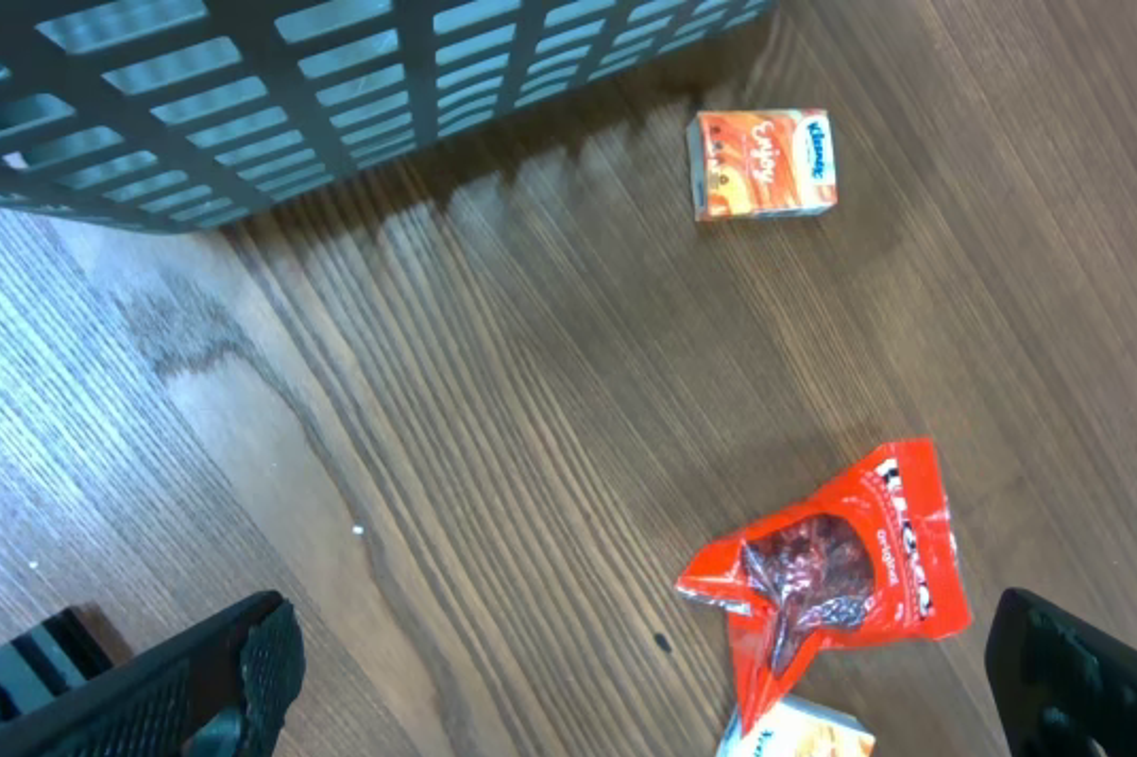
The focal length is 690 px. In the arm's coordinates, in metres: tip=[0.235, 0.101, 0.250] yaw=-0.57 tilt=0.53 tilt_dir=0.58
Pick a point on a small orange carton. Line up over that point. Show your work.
Small orange carton: pixel (764, 177)
Going straight down, the gripper lands at: (519, 460)
Error right in the picture ~ 0.121 m
Error up in the picture ~ 0.148 m
Picture right, in the arm's axes = (cos(yaw), sin(yaw)) = (cos(-0.57), sin(-0.57)) = (0.842, -0.540)
Picture up, in the arm's axes = (-sin(yaw), cos(yaw)) = (0.540, 0.842)
Move = error right * picture right + error up * picture up = 0.121 * (0.842, -0.540) + 0.148 * (0.540, 0.842) = (0.182, 0.059) m
New position = tip + move = (0.235, 0.101) + (0.182, 0.059) = (0.417, 0.160) m
Distance to move = sqrt(0.182**2 + 0.059**2) = 0.191 m
Lined up already (within 0.02 m)? 0.191 >= 0.02, so no
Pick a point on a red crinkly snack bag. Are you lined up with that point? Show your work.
Red crinkly snack bag: pixel (836, 577)
Going straight down, the gripper lands at: (519, 460)
Error right in the picture ~ 0.155 m
Error up in the picture ~ -0.056 m
Picture right, in the arm's axes = (cos(yaw), sin(yaw)) = (cos(-0.57), sin(-0.57)) = (0.842, -0.540)
Picture up, in the arm's axes = (-sin(yaw), cos(yaw)) = (0.540, 0.842)
Move = error right * picture right + error up * picture up = 0.155 * (0.842, -0.540) + (-0.056) * (0.540, 0.842) = (0.100, -0.131) m
New position = tip + move = (0.235, 0.101) + (0.100, -0.131) = (0.335, -0.030) m
Distance to move = sqrt(0.100**2 + (-0.131)**2) = 0.165 m
Lined up (within 0.02 m)? 0.165 >= 0.02, so no
